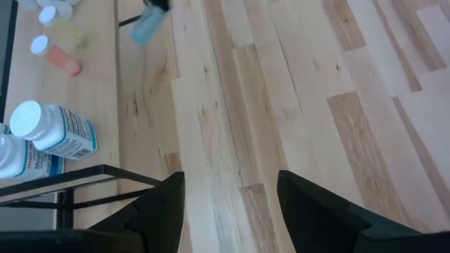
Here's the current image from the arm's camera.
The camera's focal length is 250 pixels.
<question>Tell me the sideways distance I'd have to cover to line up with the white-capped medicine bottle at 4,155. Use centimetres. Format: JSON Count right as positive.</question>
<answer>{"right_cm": -21.9}</answer>
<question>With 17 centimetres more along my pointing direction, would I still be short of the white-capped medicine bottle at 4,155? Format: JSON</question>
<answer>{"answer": false}</answer>
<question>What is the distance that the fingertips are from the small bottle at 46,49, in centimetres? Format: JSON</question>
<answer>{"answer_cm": 32.3}</answer>
